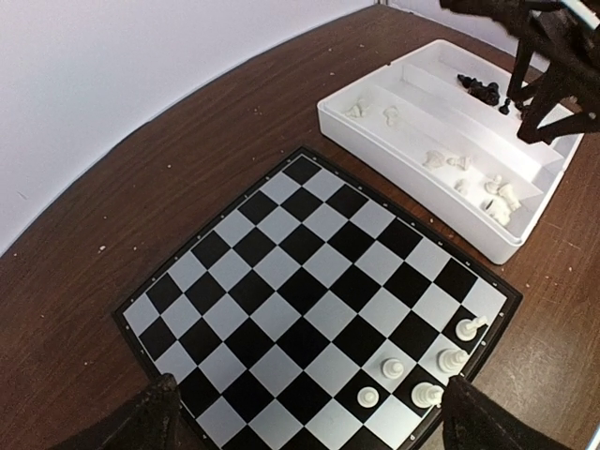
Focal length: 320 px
Is the tool tip left of the white pawn at [426, 396]? Answer in JSON.
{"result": true}
Is the white rectangular tray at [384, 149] on the gripper's right or left side? Answer in JSON.
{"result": "right"}
Along the approach vector, what's the offset from the TCP to the white pawn at [426, 396] in mm? Answer in JSON.
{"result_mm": 75}
Tell me the along-axis distance from the gripper's tips to the white rectangular tray. (in mm) Answer in JSON.
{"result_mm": 248}
Estimate the left/right move needed to align the gripper with the board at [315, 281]. (in mm) Answer in JSON. Use signs: + is right.
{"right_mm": 3}
